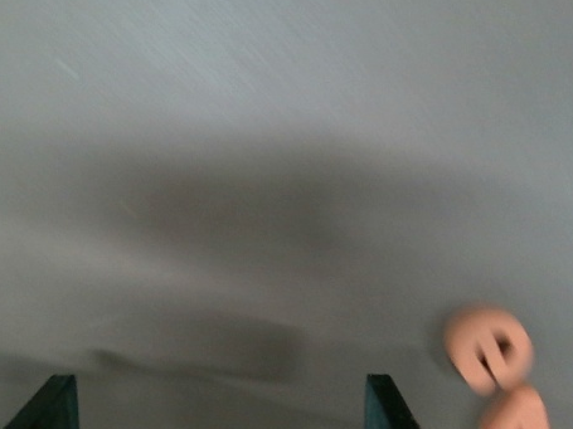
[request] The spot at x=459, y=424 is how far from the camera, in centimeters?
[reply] Roughly 17.9 centimeters from the viewpoint.
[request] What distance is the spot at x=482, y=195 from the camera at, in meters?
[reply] The camera is 0.162 meters from the spot at x=482, y=195.
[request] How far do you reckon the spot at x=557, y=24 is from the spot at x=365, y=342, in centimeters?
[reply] Best guess: 11.8 centimeters.
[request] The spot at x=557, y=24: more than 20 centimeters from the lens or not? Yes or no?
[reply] No
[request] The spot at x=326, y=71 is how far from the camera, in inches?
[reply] Estimated at 5.9 inches.
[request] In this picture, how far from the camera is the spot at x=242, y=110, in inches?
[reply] Its depth is about 5.9 inches.
